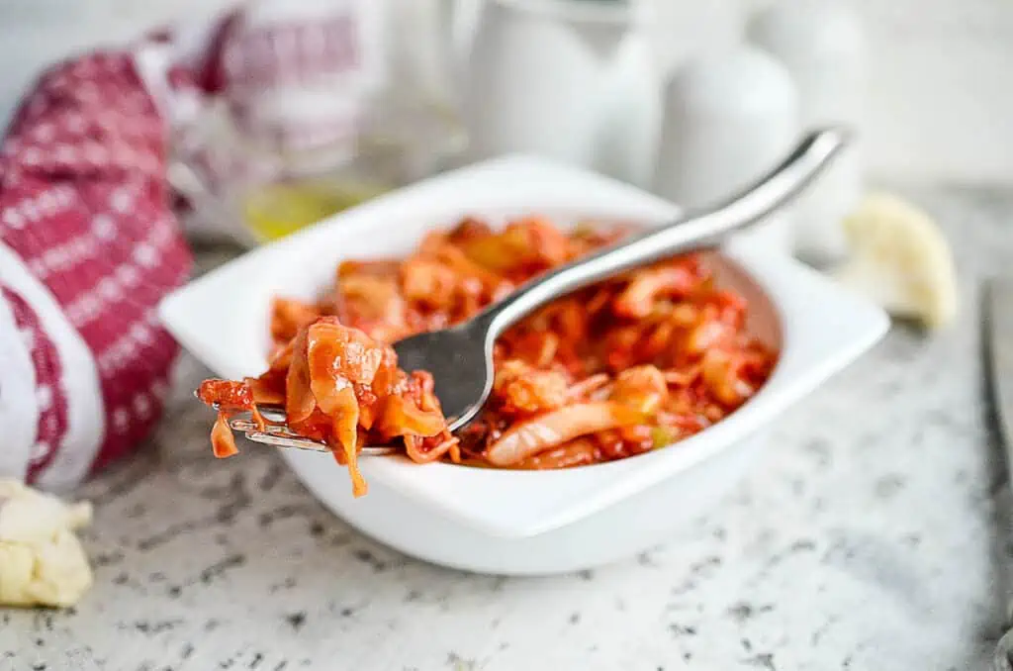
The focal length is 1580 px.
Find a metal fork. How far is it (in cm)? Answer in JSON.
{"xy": [640, 249], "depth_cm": 43.7}
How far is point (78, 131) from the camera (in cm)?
48.0
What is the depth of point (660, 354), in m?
0.441
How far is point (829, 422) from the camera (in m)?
0.480
